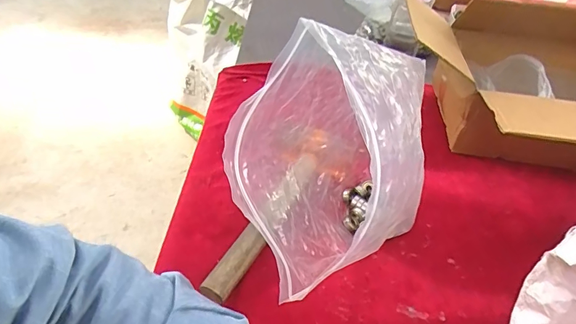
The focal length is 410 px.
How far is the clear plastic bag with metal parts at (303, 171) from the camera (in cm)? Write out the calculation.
Edges: (301, 18), (301, 299)
True size ~ 26.9 cm
Apparent size = 299 - 18 = 281 px
Depth = focal length * true size / apparent size = 410 * 26.9 / 281 = 39.2 cm
